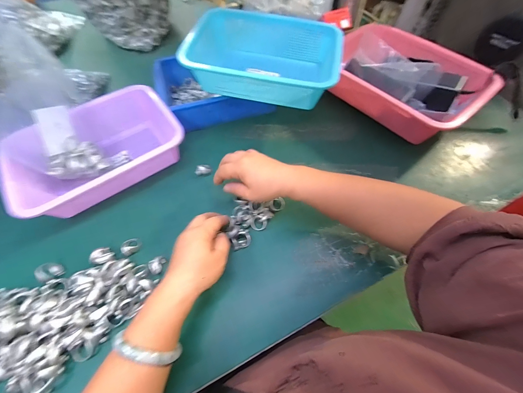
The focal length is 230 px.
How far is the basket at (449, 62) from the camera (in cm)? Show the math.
Endpoints: (345, 34), (491, 99)
Real size ≈ 33.3 cm
Apparent size = √((491 - 345)² + (99 - 34)²) = 160 px
Depth = focal length · real size / apparent size = 230 · 33.3 / 160 = 47.9 cm
